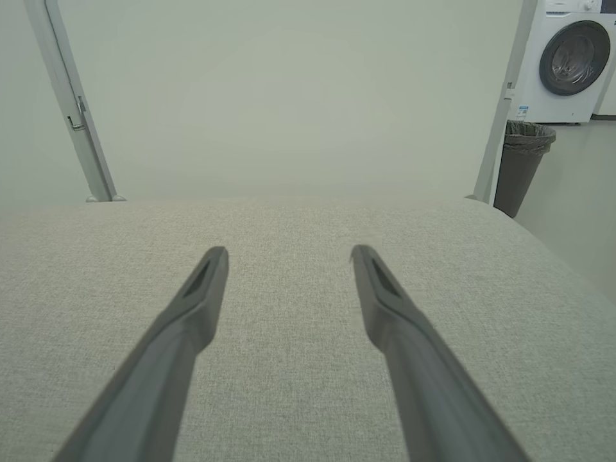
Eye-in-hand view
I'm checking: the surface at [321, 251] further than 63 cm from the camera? no
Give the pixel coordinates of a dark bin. [523, 163]
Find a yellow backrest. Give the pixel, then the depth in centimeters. I can't spot any yellow backrest.
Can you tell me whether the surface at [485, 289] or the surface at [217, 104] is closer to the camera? the surface at [485, 289]
